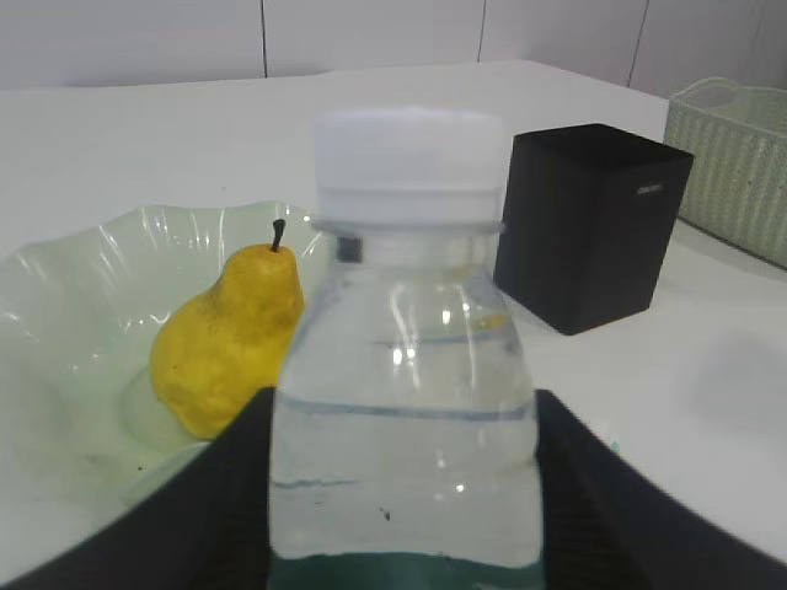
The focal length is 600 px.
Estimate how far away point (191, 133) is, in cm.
65.8
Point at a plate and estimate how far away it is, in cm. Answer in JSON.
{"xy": [89, 439], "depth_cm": 26.2}
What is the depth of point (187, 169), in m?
0.565
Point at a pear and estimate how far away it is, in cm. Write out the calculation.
Location: (219, 349)
Endpoints: (167, 406), (296, 276)
Apparent size = sqrt((296 - 167)^2 + (406 - 276)^2) = 183 px
Actual size: about 7.9 cm
Distance from the camera = focal length * actual size / apparent size = 600 * 7.9 / 183 = 25.9 cm
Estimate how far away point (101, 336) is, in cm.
30.9
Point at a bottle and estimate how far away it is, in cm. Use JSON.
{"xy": [406, 482], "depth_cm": 9.6}
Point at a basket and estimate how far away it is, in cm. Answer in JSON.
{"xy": [731, 123], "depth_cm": 45.1}
